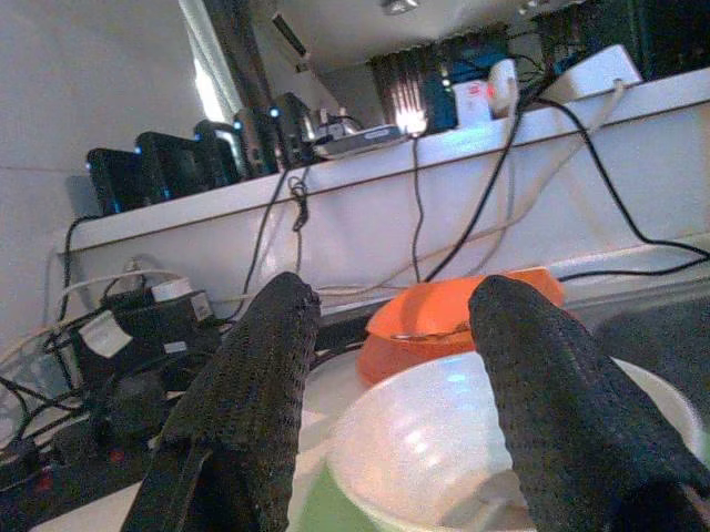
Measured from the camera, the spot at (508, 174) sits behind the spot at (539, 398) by 0.492 meters.
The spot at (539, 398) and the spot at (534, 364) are 0.006 meters apart.
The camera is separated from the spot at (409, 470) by 0.225 meters.
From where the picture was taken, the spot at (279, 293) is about 0.091 meters away.
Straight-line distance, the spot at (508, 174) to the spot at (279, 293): 0.526 meters.
